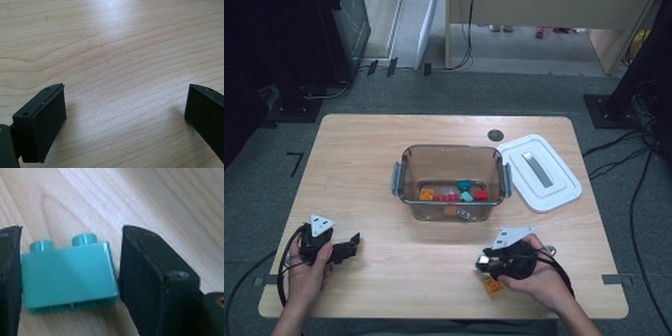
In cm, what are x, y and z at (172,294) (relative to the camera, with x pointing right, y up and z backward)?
(1.3, -0.9, -7.4)

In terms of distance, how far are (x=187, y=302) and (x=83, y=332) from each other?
0.05 metres

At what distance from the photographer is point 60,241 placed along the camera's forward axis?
0.12m

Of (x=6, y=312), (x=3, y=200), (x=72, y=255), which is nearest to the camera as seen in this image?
(x=6, y=312)

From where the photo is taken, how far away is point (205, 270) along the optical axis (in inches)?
4.96

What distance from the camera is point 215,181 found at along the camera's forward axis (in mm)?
139

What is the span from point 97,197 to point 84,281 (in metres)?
0.04

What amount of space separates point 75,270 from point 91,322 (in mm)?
23

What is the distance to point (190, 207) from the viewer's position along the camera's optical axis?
0.440 feet

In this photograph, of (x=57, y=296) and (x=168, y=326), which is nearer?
(x=168, y=326)

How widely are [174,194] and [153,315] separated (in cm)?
7.0

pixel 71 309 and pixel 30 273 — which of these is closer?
pixel 30 273

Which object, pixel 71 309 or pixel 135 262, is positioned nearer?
pixel 135 262

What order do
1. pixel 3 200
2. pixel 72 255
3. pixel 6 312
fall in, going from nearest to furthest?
pixel 6 312
pixel 72 255
pixel 3 200

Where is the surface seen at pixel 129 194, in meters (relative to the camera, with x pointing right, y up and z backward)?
(0.007, 0.024, -0.134)

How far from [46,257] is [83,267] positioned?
0.042 feet

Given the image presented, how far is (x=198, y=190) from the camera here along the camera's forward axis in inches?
5.40

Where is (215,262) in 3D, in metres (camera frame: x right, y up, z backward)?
(0.037, -0.004, -0.127)

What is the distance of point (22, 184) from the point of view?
13.2 cm

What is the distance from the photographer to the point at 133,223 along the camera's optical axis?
13.0cm

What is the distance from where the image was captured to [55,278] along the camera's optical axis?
0.10 meters

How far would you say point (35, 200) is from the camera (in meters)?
0.13

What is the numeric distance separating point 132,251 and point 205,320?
0.089 ft
